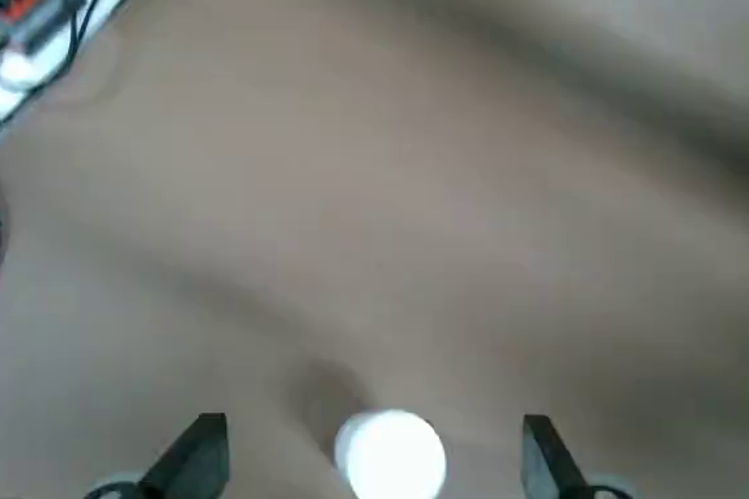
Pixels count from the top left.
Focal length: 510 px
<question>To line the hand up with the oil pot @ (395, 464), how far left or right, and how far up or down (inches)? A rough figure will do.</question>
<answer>right 0; down 3</answer>
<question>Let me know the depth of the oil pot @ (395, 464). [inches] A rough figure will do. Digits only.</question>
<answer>11</answer>
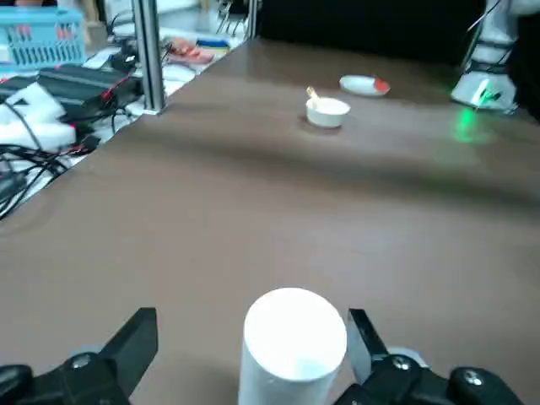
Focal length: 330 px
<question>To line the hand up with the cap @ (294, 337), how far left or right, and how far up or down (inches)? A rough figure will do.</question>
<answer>right 1; down 1</answer>
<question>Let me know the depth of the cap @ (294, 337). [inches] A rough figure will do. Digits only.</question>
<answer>7</answer>
